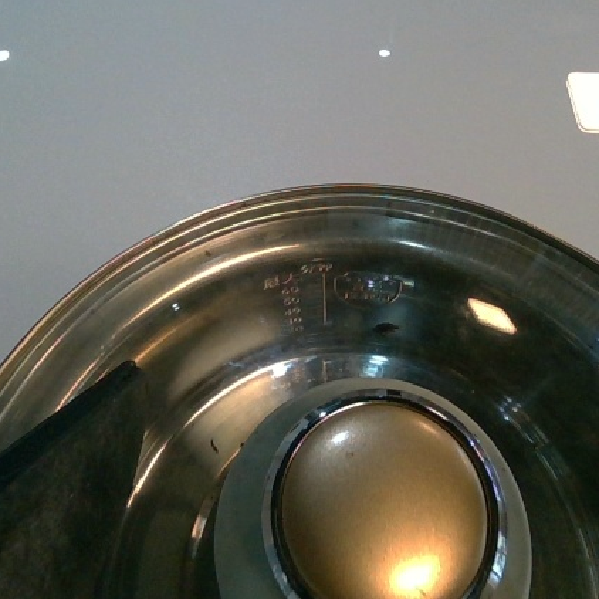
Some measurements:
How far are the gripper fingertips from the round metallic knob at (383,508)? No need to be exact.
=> approximately 2 centimeters
